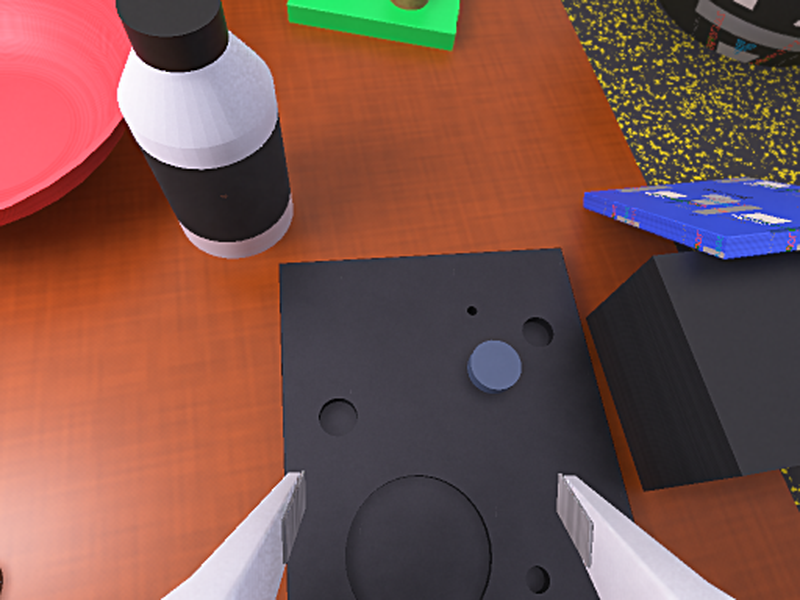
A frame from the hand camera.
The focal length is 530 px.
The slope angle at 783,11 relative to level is 77°.
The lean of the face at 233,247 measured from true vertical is 0°.
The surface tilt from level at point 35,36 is 39°.
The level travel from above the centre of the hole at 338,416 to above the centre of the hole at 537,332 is 9.6 cm.
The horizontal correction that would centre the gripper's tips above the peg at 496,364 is 6.4 cm.
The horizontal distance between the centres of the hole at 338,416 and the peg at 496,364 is 6.8 cm.
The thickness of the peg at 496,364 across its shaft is 2.2 cm.
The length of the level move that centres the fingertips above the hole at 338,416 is 4.4 cm.
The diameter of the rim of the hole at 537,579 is 0.9 cm.
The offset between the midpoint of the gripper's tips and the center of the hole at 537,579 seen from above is 5.4 cm.
